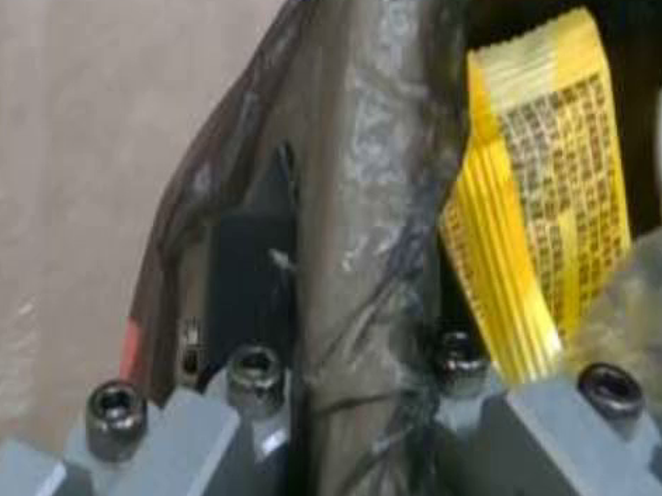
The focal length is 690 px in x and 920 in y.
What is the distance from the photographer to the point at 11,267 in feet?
1.571

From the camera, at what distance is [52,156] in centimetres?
51.9

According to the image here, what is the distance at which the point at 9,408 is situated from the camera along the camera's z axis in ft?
1.426

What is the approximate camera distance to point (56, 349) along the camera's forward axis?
45.1 cm

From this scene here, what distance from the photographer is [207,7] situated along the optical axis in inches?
22.90

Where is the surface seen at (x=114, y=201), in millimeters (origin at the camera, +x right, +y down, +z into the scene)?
(-162, -26, 500)

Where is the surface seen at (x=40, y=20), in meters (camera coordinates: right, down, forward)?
(-0.260, -0.153, 0.581)

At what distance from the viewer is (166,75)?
55.1cm

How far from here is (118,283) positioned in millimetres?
469

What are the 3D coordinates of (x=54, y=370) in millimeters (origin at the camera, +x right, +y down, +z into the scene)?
(-186, 62, 444)

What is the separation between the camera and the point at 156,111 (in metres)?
0.535

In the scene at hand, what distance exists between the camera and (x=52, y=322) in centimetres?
46.0
